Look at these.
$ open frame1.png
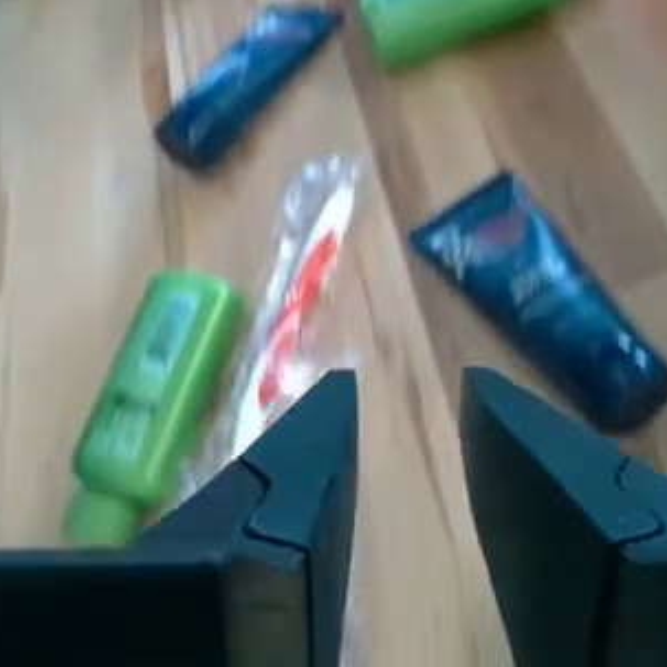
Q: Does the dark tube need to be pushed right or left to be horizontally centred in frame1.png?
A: left
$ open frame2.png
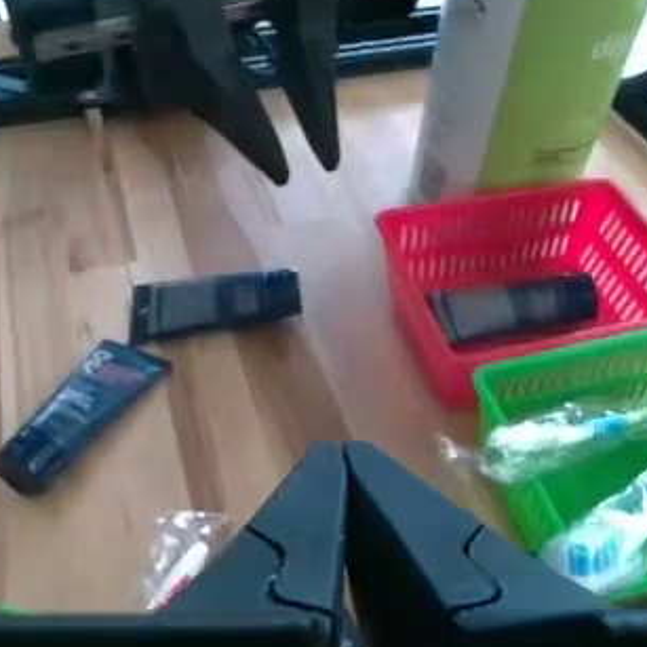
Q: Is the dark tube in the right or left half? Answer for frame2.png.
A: left
